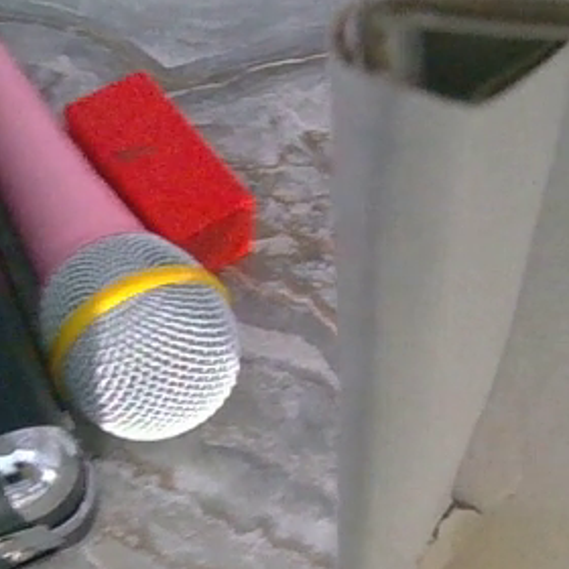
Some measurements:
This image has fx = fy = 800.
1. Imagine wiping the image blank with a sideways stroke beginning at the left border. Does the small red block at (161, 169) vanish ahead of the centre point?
Yes.
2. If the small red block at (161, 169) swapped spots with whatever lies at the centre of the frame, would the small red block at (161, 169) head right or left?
Right.
